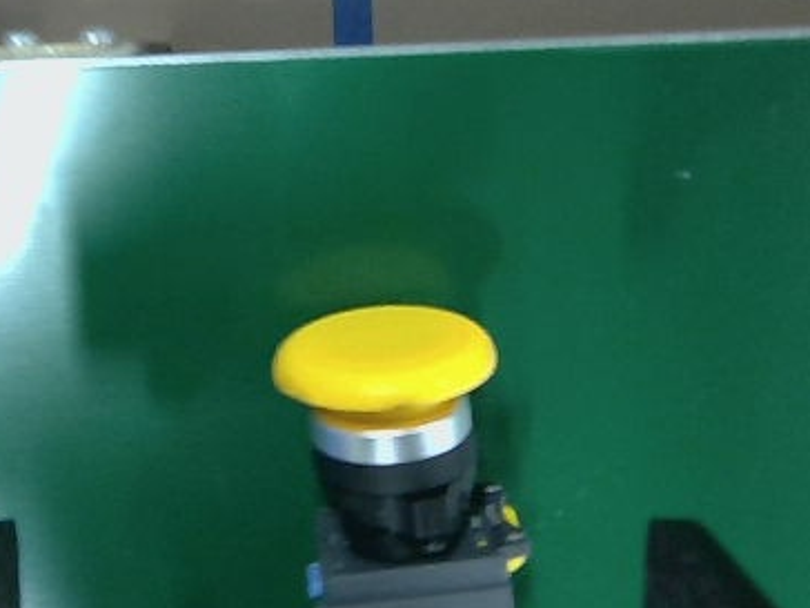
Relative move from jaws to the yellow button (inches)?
0.4 in right; 0.9 in up; 0.9 in forward
